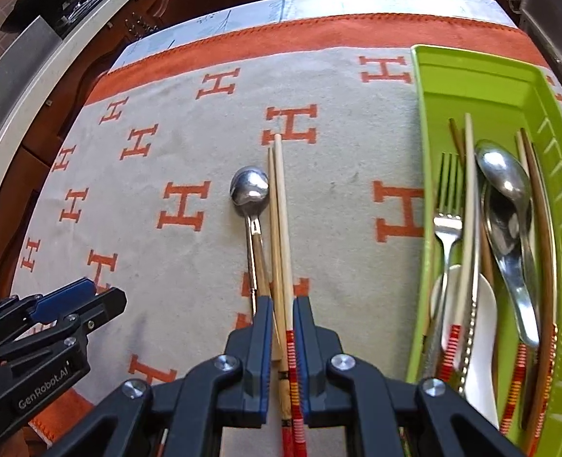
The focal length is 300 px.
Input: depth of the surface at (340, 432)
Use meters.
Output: about 0.142 meters
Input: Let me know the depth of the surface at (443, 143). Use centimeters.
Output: about 18.9 centimeters
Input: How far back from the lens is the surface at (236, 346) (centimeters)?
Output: about 9.1 centimeters
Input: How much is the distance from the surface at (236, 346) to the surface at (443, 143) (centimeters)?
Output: about 19.5 centimeters
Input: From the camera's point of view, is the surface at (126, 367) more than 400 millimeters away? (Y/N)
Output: N
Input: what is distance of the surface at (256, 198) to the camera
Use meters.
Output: about 0.209 meters
